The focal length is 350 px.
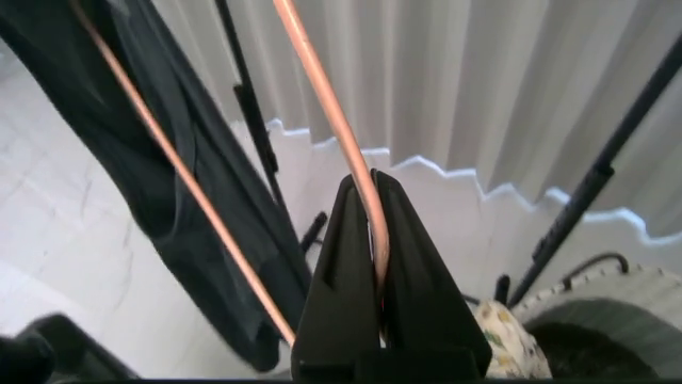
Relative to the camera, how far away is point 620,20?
864 millimetres

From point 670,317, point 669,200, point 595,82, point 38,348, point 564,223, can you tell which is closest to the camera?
point 38,348

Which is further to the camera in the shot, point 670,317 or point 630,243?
point 630,243

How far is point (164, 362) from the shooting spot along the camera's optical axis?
3.701ft

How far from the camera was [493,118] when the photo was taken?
1.236 meters

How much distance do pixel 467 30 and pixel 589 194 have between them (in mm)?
705

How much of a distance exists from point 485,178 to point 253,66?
115.2cm

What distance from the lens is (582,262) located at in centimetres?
120.9

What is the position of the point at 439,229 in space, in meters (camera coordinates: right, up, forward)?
(0.401, -0.149, 1.361)

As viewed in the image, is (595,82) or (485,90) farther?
(485,90)

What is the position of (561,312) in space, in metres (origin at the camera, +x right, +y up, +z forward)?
(0.560, -0.301, 0.853)

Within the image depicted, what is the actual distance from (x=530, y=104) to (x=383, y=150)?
67.1 cm

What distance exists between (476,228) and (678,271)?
0.664 metres

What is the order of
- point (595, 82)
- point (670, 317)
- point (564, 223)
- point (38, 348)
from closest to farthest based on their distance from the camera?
point (38, 348) → point (564, 223) → point (670, 317) → point (595, 82)

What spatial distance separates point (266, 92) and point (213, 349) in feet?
3.831

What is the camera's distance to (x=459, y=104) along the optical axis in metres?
1.246

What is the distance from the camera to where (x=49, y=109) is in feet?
7.007

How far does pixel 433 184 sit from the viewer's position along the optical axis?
4.931ft

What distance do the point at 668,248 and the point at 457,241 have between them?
0.738 meters

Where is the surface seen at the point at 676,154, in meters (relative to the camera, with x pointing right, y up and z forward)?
(1.047, 0.117, 1.049)

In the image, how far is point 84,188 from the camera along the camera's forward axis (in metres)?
1.686

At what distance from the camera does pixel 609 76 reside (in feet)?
3.149

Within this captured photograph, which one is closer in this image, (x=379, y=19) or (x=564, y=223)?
(x=564, y=223)
